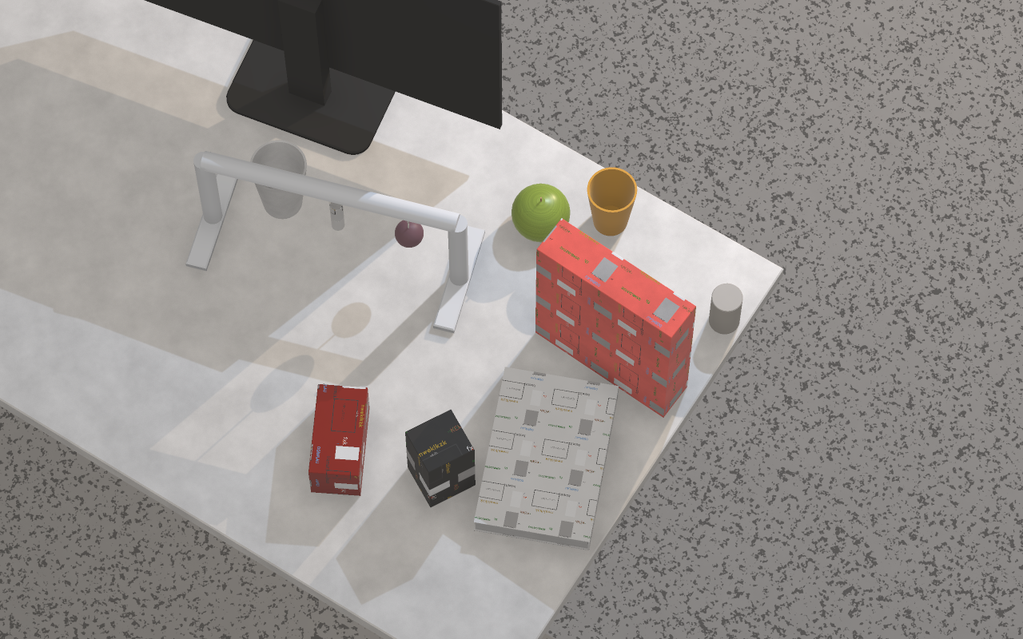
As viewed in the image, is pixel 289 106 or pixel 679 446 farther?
pixel 679 446

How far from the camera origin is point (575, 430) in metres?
4.898

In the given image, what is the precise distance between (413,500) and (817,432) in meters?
1.016

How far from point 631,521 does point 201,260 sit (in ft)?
3.141

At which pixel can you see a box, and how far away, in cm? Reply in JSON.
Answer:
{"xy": [613, 317], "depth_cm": 476.3}

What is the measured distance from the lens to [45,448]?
5.687m

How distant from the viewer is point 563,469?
4875mm

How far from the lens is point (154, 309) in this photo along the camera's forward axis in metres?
5.007

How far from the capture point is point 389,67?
499.6 centimetres

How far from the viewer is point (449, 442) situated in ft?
15.702

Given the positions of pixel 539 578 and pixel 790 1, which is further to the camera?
pixel 790 1

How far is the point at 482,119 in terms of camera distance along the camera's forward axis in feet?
16.488

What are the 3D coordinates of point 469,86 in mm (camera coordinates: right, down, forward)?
(-58, -319, 4951)

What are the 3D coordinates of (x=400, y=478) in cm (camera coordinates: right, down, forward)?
(-15.0, 21.5, 490.4)

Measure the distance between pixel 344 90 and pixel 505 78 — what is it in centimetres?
85.3

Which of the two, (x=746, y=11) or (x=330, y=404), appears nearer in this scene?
(x=330, y=404)

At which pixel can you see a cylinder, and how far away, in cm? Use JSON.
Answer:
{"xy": [726, 308], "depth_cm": 492.2}

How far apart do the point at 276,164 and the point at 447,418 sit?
45.0 centimetres

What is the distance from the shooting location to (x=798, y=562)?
560.8 cm
